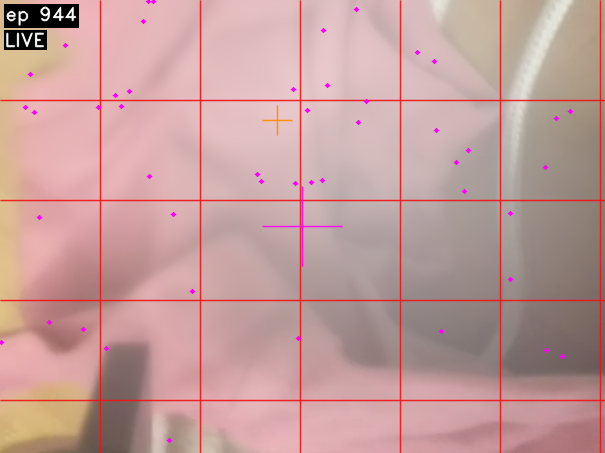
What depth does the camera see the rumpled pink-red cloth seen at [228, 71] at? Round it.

23 cm

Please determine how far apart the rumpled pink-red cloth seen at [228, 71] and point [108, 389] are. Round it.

12 cm

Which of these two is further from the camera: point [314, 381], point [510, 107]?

Point [510, 107]

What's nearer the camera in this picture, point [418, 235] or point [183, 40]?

Point [183, 40]

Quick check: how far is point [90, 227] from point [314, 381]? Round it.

9 cm

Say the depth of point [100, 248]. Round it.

26 cm

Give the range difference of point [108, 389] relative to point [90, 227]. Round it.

-13 cm

